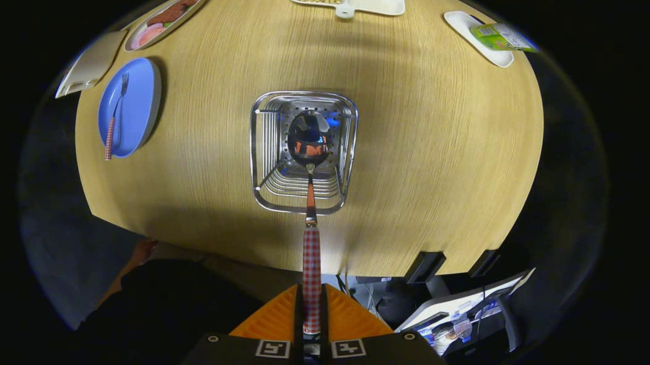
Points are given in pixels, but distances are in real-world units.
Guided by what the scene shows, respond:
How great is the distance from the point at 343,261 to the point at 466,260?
0.250 meters

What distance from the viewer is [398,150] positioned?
233 millimetres

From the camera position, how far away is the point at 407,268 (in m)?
0.303

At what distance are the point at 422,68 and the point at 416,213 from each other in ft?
0.733

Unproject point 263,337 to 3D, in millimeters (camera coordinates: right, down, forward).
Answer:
(-29, 84, 66)

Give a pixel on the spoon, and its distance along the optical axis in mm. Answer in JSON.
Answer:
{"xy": [311, 271], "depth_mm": 124}

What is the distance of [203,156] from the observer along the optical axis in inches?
9.73

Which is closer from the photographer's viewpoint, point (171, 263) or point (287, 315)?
point (287, 315)

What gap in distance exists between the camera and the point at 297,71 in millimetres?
202

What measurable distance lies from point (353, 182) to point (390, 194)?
0.052 metres

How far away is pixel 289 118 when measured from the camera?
8.64 inches

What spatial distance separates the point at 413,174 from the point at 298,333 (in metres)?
0.233

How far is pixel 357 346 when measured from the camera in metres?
0.055

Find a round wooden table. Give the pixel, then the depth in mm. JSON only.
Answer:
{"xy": [436, 159], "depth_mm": 234}

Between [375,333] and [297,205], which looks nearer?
[375,333]

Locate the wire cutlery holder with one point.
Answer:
(266, 154)

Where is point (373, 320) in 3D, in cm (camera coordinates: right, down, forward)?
(2.8, 8.3, 8.1)

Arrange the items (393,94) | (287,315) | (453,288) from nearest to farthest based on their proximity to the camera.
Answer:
(287,315)
(393,94)
(453,288)

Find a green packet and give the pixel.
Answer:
(479, 36)

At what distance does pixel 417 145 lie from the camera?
229 millimetres

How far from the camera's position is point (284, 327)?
7.7cm

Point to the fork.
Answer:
(109,138)

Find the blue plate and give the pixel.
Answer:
[142, 92]
